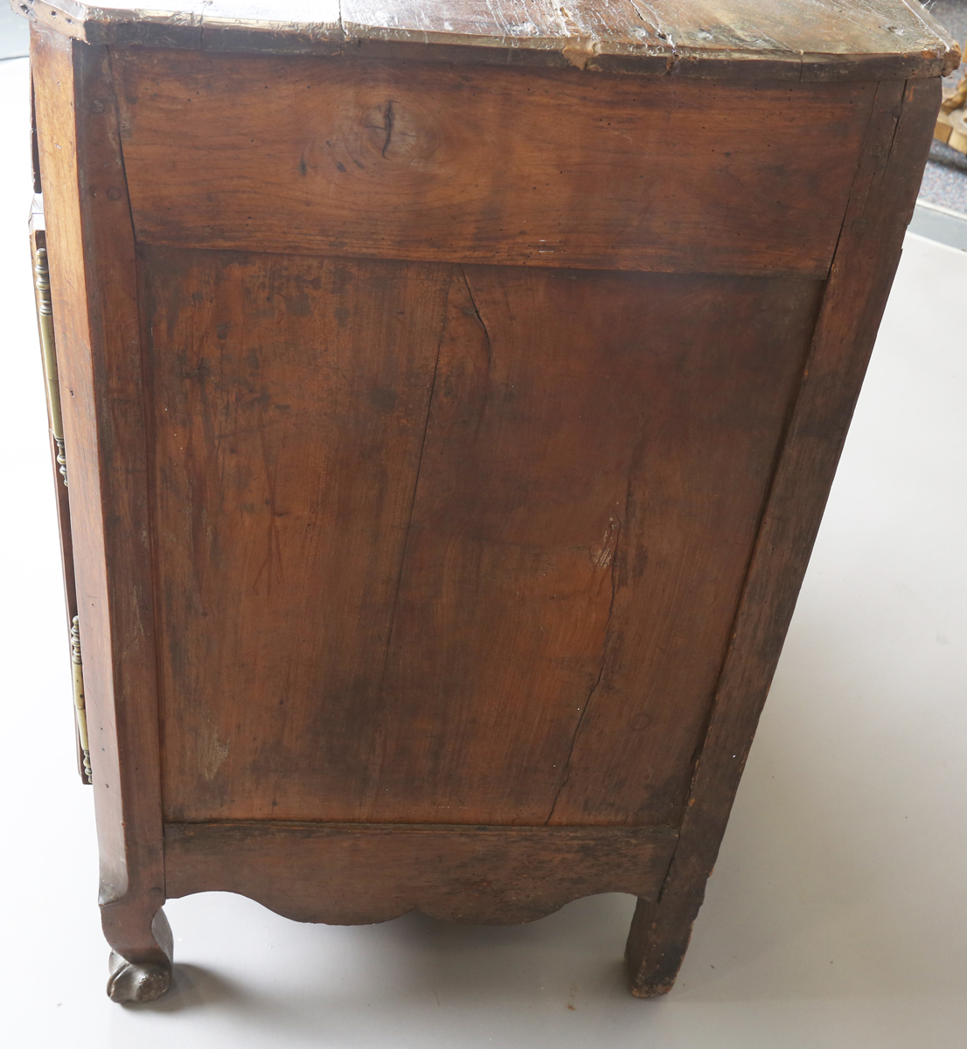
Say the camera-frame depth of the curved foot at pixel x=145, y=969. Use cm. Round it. 174 cm
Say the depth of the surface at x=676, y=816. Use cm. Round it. 169 cm
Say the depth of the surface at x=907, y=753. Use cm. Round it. 218 cm
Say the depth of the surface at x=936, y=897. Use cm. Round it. 197 cm
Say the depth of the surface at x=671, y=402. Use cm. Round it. 144 cm
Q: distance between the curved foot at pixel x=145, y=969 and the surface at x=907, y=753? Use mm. 965 mm
